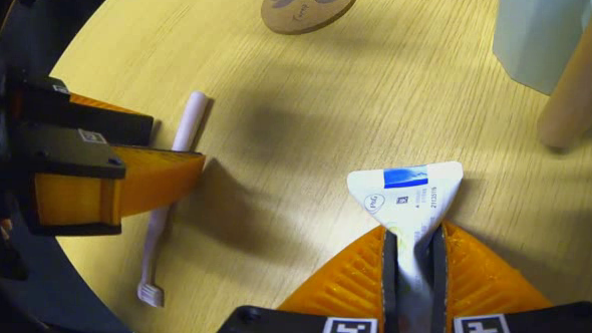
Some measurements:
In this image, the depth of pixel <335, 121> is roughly 0.187 meters.
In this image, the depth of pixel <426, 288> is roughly 0.103 meters.
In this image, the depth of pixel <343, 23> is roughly 0.208 meters.
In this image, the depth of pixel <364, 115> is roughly 0.180 meters.
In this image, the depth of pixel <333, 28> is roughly 0.210 meters.
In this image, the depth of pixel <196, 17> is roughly 0.289 meters.
